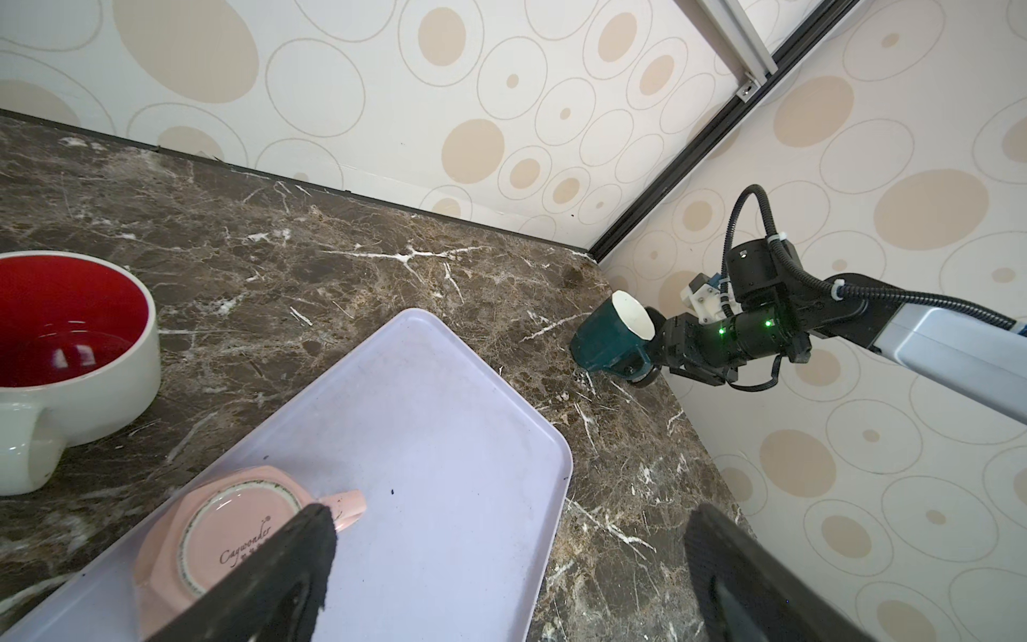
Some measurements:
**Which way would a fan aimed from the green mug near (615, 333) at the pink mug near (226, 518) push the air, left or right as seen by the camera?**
left

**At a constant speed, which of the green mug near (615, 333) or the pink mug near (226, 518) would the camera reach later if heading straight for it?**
the green mug

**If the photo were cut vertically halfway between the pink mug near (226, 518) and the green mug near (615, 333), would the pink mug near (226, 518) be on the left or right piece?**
left

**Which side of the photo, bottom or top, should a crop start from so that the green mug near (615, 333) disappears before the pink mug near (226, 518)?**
top

